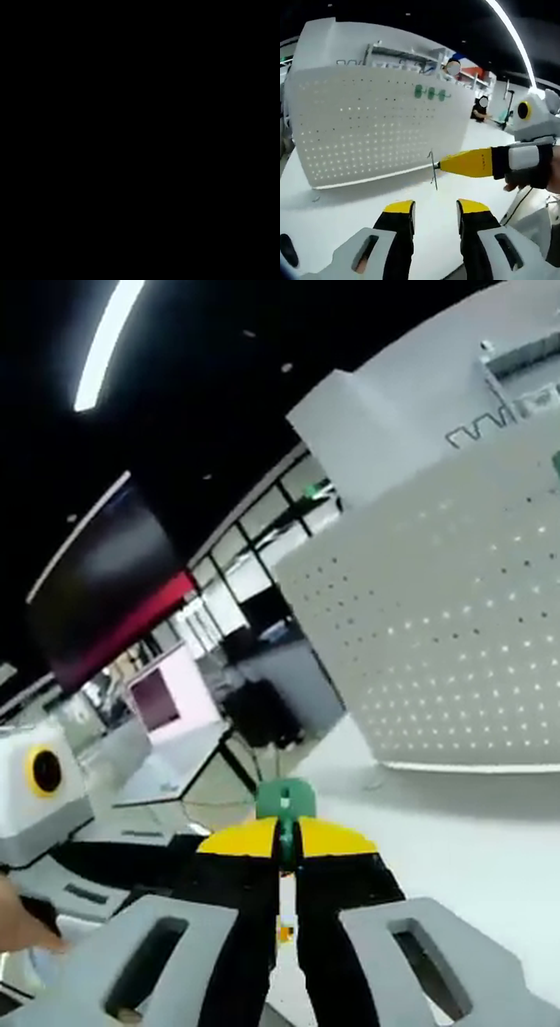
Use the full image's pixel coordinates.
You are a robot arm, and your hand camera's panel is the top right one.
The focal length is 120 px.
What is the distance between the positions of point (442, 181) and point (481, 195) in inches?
6.93

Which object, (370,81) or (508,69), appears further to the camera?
(508,69)

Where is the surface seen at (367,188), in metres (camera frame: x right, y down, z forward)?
(-0.187, 0.163, 0.379)

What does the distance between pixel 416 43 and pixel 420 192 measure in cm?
330.2

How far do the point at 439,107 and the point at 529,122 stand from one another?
0.37m

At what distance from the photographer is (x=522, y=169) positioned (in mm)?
89

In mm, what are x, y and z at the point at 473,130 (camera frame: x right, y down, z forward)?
(601, -112, 1309)

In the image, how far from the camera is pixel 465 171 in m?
0.10

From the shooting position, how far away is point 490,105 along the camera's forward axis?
452.0 cm

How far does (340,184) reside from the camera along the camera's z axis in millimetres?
352

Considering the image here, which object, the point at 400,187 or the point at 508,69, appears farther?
the point at 508,69

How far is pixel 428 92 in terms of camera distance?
1.318 ft

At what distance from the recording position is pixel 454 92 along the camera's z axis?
18.31 inches

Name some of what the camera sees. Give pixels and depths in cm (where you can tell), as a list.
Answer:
- pale table [350,216]: 26.3 cm
- thin wire hook [434,172]

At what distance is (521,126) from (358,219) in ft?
1.37

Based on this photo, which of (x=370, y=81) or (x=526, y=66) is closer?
(x=370, y=81)

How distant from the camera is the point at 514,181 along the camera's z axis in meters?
0.10

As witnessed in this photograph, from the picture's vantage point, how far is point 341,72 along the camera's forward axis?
23.2cm
